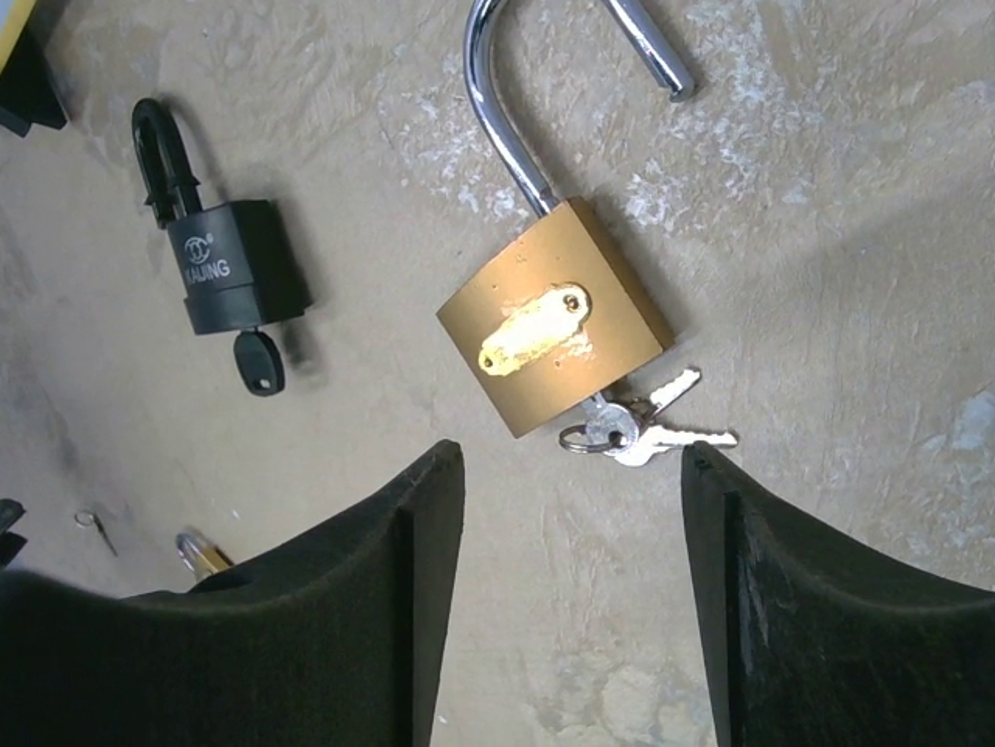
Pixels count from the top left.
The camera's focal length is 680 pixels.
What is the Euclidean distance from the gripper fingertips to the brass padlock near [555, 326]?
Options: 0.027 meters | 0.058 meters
0.058 meters
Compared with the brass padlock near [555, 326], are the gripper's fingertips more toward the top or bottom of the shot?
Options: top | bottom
bottom
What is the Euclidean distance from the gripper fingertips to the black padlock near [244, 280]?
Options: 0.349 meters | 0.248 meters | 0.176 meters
0.176 meters
